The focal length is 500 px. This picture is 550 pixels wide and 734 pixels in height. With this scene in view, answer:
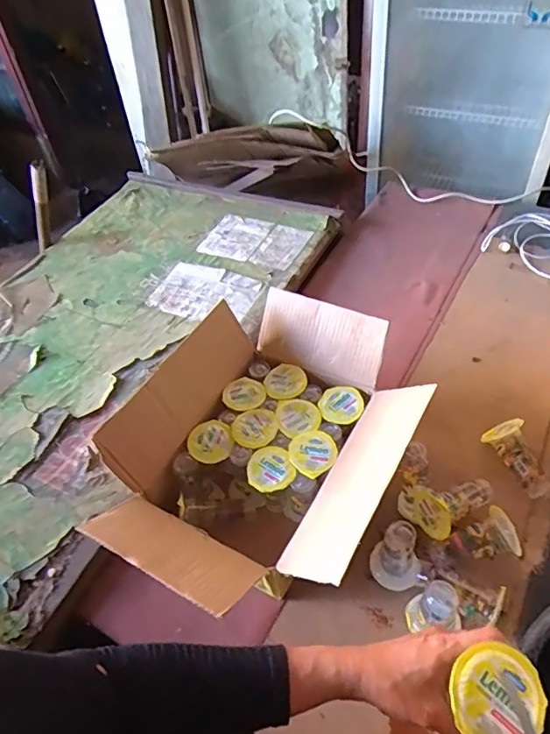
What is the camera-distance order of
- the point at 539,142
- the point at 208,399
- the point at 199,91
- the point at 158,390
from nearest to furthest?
the point at 158,390
the point at 208,399
the point at 539,142
the point at 199,91

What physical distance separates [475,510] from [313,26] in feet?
5.87

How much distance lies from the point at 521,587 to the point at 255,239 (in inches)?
36.88

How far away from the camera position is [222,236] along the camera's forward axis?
4.205 feet

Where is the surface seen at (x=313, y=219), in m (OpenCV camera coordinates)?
(0.101, -0.383, 1.287)

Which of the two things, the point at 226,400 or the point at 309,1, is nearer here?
the point at 226,400

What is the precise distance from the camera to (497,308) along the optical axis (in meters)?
1.12

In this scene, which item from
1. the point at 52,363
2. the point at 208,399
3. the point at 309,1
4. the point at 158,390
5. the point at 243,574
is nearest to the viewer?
the point at 243,574

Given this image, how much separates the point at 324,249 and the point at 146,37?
4.127ft

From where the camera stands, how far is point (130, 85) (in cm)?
239.0

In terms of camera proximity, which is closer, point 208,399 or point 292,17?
point 208,399

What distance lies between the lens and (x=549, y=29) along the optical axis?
3.739ft

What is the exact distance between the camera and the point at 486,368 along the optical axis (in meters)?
1.00

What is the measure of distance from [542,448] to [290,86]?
1.69 metres

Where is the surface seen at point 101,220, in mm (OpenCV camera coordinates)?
(-472, -398, 1344)

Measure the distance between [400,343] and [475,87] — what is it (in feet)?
2.68

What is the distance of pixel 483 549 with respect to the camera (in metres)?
0.73

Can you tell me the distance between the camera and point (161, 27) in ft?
6.13

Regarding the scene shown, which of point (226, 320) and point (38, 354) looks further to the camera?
point (38, 354)

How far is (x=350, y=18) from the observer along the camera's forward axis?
1.76 meters

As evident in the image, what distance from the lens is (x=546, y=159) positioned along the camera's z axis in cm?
130.6

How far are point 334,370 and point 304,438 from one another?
0.14 meters

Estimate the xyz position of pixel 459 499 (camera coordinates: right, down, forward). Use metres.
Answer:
(0.287, 0.206, 0.771)
